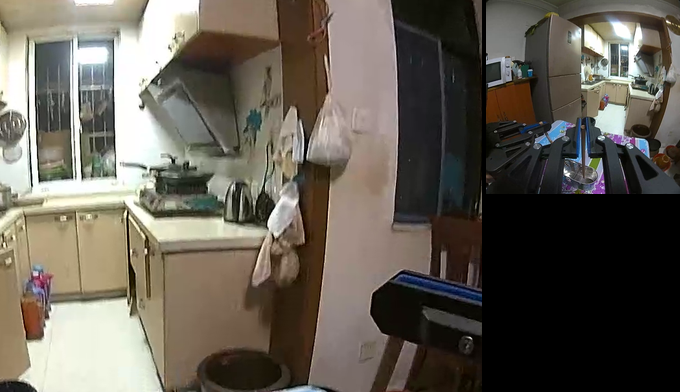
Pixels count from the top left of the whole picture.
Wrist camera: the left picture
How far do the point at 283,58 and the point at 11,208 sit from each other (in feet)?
7.365

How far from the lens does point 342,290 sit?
1.558 metres

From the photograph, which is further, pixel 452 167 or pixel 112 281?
pixel 112 281

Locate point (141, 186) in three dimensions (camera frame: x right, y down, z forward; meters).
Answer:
(-0.818, -0.096, 3.246)

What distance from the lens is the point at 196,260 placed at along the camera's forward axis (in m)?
1.614

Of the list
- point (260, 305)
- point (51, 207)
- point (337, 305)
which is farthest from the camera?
point (51, 207)

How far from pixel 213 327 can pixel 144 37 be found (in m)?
2.195

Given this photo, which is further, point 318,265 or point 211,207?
point 211,207

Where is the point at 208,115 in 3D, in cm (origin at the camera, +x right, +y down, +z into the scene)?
(-16.5, -45.4, 220.5)

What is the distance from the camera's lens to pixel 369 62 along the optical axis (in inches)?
59.44

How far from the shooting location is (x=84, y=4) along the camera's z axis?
102.88 inches

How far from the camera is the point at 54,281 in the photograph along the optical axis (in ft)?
9.111

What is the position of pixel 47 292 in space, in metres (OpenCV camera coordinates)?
(-1.350, 0.637, 2.501)

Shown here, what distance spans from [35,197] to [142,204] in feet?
3.321

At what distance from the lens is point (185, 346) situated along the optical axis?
5.465 ft

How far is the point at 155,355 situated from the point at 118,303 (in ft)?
3.555

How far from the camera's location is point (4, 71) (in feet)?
8.871

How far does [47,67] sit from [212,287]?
102.08 inches

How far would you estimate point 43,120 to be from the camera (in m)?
3.121

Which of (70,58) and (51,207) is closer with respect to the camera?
(51,207)

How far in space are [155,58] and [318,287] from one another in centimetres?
170.8

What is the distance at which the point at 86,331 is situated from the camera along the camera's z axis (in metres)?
2.355

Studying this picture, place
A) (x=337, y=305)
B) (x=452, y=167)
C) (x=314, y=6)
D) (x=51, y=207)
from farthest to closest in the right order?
1. (x=51, y=207)
2. (x=452, y=167)
3. (x=337, y=305)
4. (x=314, y=6)
